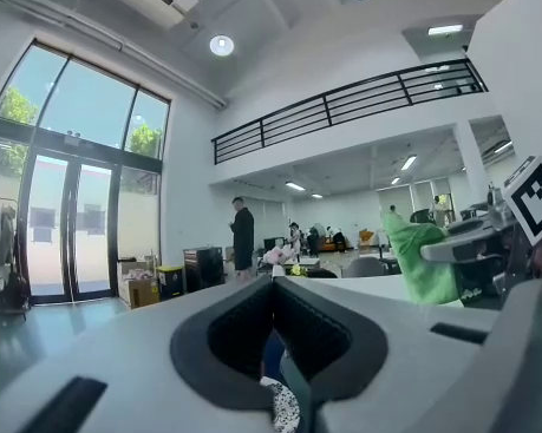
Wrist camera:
the spot at pixel column 279, row 159 camera depth - 3.05 metres
sensor-to-spot at pixel column 235, row 236 distance - 2.75 metres
the spot at pixel column 285, row 28 depth (from camera) - 2.69 metres
measured depth of the spot at pixel column 331, row 280 - 1.18 metres
the spot at pixel column 298, row 140 depth estimate - 2.88 metres
